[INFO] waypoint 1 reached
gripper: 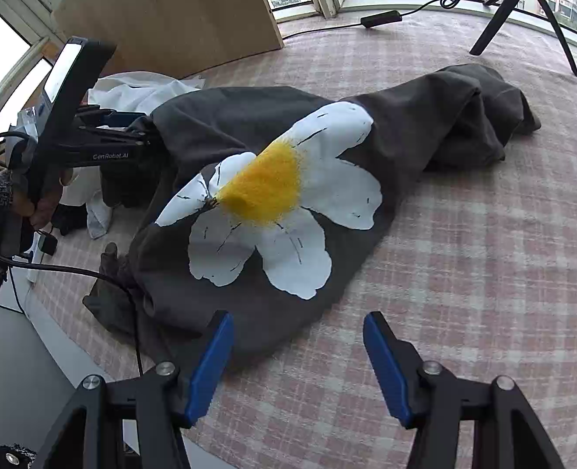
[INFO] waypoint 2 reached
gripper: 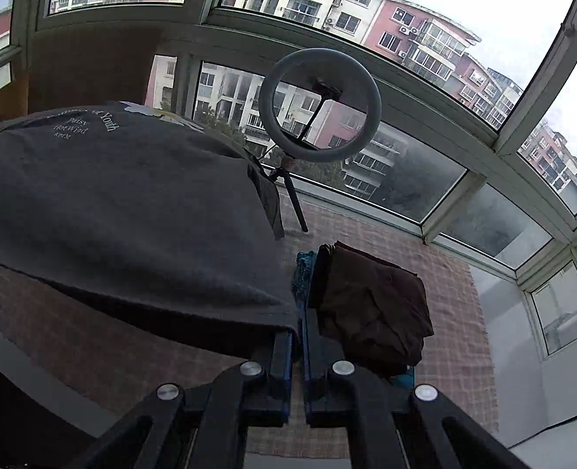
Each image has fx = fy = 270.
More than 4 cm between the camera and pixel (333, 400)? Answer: Yes
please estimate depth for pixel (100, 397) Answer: About 29.9 cm
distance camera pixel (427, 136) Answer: About 37.2 cm
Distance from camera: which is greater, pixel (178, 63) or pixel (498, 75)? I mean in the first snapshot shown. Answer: Pixel (178, 63)
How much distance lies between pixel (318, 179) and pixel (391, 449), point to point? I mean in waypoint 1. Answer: About 20.8 cm
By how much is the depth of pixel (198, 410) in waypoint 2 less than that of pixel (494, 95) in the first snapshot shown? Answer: 12.1 cm
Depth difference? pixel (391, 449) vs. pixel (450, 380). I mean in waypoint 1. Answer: About 8.2 cm
